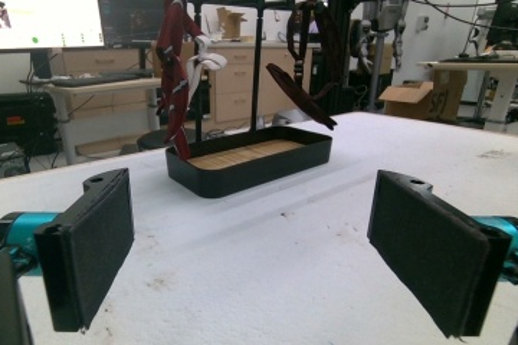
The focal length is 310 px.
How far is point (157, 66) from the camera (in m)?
1.703
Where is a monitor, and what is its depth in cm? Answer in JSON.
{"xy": [9, 25], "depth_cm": 134.7}
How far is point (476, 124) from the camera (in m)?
3.116
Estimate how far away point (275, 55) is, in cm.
318.2
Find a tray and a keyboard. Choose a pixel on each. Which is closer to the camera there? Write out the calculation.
Tray: at (210, 173), depth ≈ 29.5 cm
Keyboard: at (115, 78), depth ≈ 152.3 cm
Depths: 29.5 < 152.3
Answer: tray
